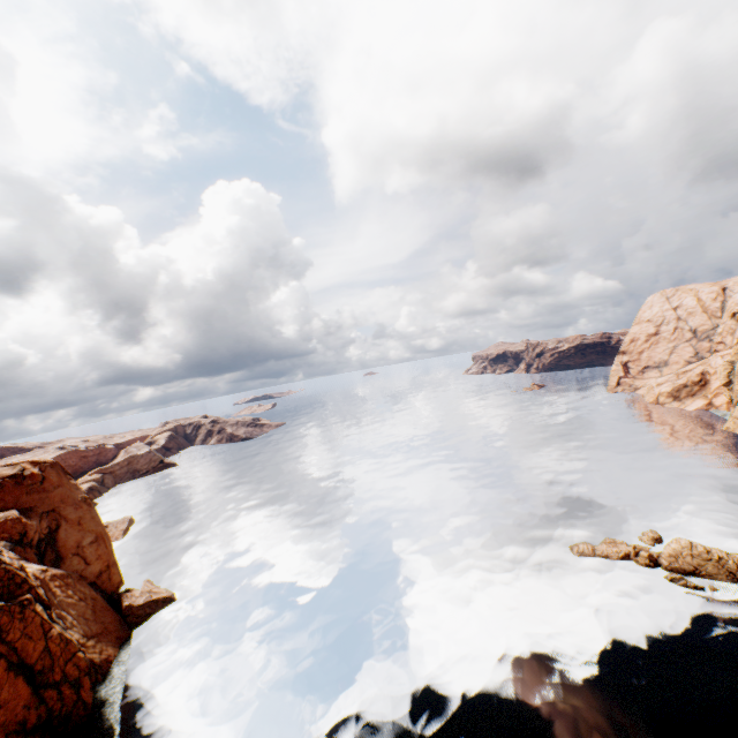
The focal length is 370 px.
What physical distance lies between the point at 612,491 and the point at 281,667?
153 ft

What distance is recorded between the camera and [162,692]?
31.2 meters

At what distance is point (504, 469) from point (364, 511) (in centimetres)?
2633

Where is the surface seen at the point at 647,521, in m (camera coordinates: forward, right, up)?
(42.97, 32.43, -17.79)

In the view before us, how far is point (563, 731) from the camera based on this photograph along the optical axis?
75.1 feet

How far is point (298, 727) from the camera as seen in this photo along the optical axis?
26141mm

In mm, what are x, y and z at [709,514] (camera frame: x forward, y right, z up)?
(42125, 38900, -16653)

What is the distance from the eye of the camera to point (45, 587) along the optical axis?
34.6 metres

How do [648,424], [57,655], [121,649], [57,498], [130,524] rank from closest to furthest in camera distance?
1. [57,655]
2. [121,649]
3. [57,498]
4. [130,524]
5. [648,424]

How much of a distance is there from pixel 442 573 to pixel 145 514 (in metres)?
66.1

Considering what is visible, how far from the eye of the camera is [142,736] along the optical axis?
90.5 ft

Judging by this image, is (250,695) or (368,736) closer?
(368,736)

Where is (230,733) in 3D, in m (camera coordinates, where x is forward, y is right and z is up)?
(26.58, -10.01, -26.29)

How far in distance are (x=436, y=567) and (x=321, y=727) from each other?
19.2 metres

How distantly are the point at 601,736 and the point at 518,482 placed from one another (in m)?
39.1

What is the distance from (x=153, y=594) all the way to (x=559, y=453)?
67.5m

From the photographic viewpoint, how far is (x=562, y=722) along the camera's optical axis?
23.4m

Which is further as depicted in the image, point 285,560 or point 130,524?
point 130,524

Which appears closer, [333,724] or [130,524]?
[333,724]

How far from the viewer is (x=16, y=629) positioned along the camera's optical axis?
26469mm

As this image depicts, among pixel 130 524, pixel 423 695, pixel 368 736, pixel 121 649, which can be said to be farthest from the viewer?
pixel 130 524

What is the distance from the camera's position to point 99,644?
3591cm

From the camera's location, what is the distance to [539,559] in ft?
130
